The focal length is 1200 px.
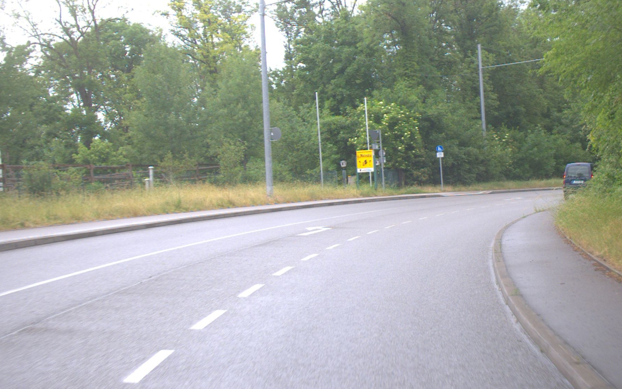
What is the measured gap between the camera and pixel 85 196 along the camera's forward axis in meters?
41.3

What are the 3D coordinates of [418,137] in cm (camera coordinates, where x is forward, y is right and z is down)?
(7541, 678, -354)

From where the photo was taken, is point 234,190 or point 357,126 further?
point 357,126

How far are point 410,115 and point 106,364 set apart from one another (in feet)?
222

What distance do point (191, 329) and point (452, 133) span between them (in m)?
66.9

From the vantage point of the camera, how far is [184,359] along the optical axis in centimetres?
967

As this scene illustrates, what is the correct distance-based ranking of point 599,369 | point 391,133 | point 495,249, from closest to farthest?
1. point 599,369
2. point 495,249
3. point 391,133

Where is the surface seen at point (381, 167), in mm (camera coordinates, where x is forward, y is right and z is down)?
(66360, 3914, -1475)

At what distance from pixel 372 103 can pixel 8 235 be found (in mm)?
52109

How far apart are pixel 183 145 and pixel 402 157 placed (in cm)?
2231

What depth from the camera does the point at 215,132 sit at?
57.9m

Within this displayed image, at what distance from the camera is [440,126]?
78.3 metres

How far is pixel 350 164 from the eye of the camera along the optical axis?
78477 millimetres

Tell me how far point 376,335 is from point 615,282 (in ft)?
14.3

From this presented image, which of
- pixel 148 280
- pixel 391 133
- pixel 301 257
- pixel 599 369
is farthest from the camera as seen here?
pixel 391 133

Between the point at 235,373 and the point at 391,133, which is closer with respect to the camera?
the point at 235,373

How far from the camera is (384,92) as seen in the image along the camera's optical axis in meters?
78.4

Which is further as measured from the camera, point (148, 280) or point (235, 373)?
point (148, 280)

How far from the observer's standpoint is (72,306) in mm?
13060

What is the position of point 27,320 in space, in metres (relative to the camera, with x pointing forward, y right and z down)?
(11.83, -2.79, 1.23)

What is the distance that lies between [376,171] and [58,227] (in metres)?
48.9

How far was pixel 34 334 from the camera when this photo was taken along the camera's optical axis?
36.0 ft

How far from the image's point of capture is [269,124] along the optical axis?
208ft
